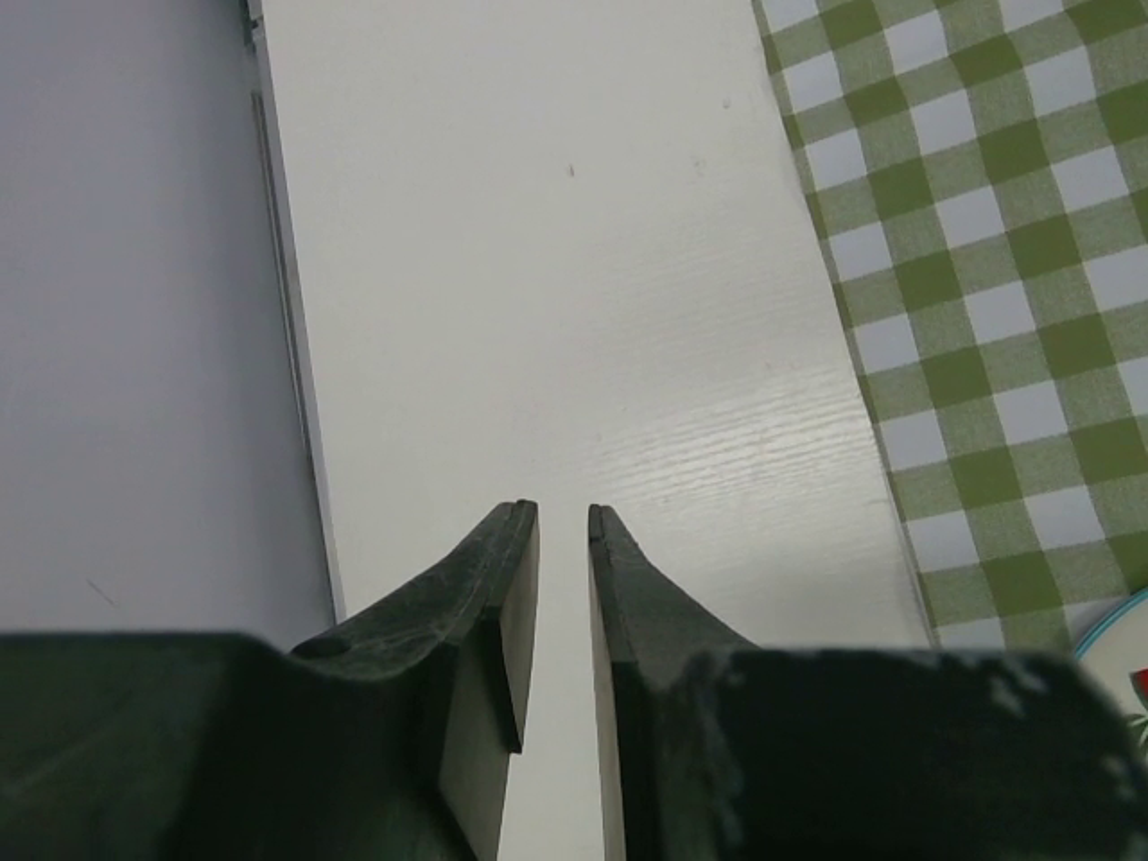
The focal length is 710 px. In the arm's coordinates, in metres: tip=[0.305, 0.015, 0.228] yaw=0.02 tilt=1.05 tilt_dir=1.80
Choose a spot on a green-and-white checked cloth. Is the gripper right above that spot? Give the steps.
Green-and-white checked cloth: pixel (971, 133)
Going straight down, the gripper lands at: (719, 519)
Offset right in the picture ≈ 0.122 m
Offset up in the picture ≈ 0.183 m
Picture right, in the arm's axes = (cos(yaw), sin(yaw)) = (cos(0.02), sin(0.02)) = (1.000, 0.020)
Picture up, in the arm's axes = (-sin(yaw), cos(yaw)) = (-0.020, 1.000)
Move = offset right · picture right + offset up · picture up = 0.122 · (1.000, 0.020) + 0.183 · (-0.020, 1.000) = (0.118, 0.185) m
Goal = tip + move = (0.305, 0.015) + (0.118, 0.185) = (0.423, 0.200) m
Distance to move = √(0.118² + 0.185²) = 0.219 m
Lined up (within 0.02 m)? 0.219 ≥ 0.02, so no
